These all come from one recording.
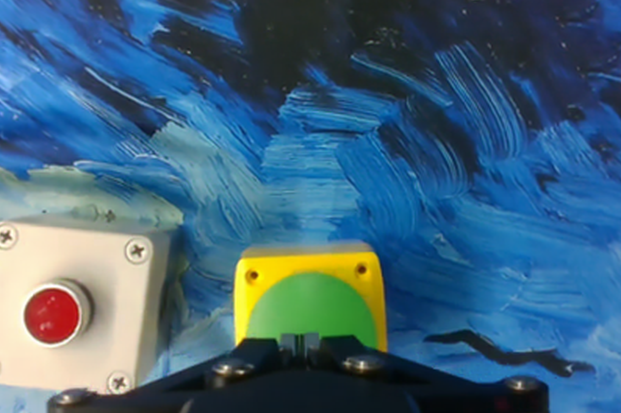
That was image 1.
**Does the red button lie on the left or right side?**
Left.

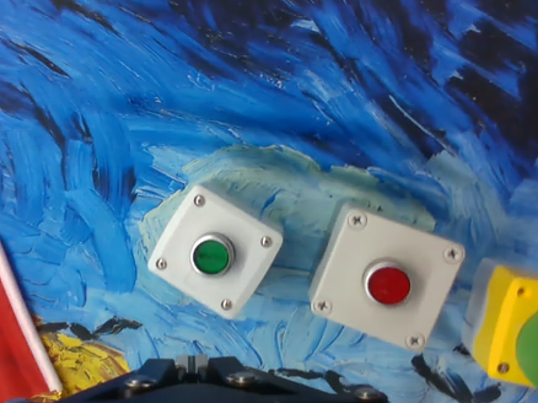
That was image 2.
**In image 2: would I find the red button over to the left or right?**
Right.

